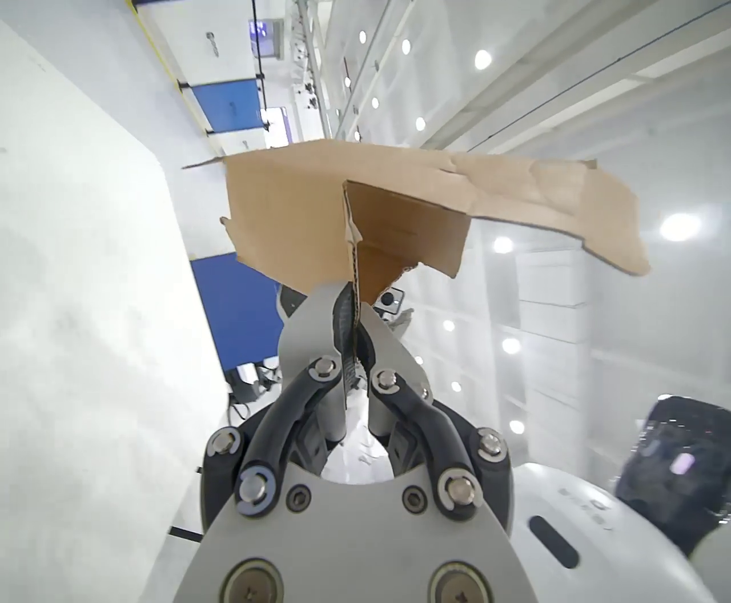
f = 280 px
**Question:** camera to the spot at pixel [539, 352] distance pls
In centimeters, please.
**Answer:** 523.7 cm

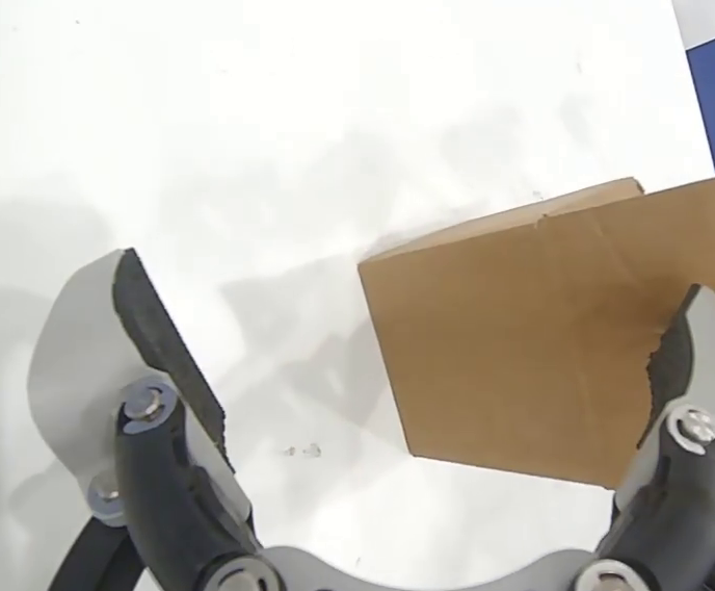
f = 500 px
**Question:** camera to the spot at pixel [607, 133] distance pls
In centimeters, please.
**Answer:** 35.1 cm

